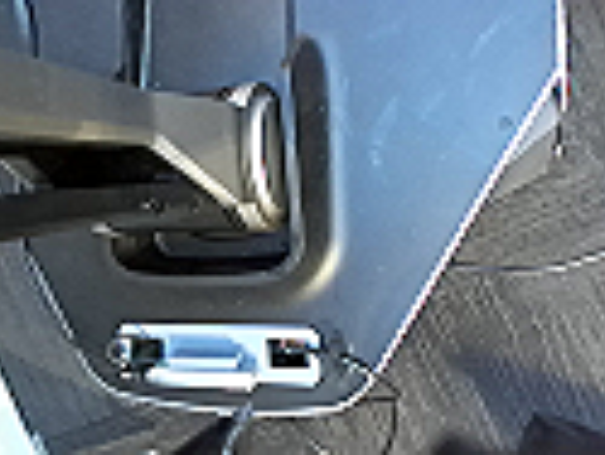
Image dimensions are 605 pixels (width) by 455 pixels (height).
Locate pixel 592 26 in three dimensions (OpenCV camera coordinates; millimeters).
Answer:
(412, -285, 583)

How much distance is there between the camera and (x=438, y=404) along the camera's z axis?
0.693 m

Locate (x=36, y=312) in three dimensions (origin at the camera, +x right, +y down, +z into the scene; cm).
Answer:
(-56.4, 18.0, 91.2)

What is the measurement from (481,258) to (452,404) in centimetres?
24.7

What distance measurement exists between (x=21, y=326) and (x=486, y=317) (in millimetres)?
942

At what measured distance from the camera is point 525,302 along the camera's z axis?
642 millimetres

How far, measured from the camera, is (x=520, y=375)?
0.654 metres

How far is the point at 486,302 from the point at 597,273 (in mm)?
164

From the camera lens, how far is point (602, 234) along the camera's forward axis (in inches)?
23.87

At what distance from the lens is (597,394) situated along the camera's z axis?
0.630m

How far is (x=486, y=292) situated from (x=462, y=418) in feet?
0.711

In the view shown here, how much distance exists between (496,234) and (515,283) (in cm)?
8.0

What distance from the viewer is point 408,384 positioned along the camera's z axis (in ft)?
2.306

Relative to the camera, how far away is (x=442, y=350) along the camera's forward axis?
683 mm

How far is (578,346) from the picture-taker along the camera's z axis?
2.060 feet

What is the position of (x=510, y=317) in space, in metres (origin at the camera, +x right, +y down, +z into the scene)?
(0.327, 0.141, 0.649)

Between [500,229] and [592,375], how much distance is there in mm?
263

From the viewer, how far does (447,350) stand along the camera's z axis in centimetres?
68.1
